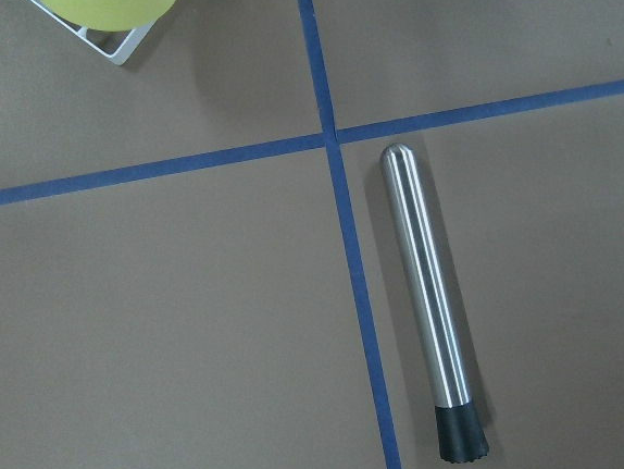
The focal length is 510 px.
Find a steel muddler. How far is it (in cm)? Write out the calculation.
Pixel: (429, 312)
Edge pixels: (388, 146), (466, 461)
Apparent span = √((466 - 388)² + (461 - 146)²) = 325 px
True span ≈ 21.0 cm
Depth = focal length × true span / apparent span = 510 × 21.0 / 325 = 33.0 cm
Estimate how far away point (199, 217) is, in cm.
33.8
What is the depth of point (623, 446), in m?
0.35
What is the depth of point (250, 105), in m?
0.34
